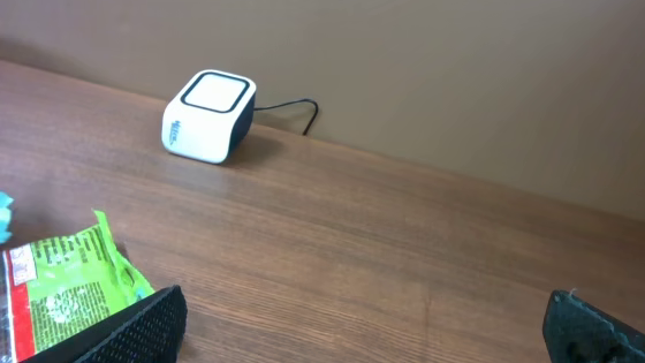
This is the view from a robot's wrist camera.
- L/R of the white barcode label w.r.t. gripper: Left.
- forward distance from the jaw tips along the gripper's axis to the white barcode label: 0.151 m.
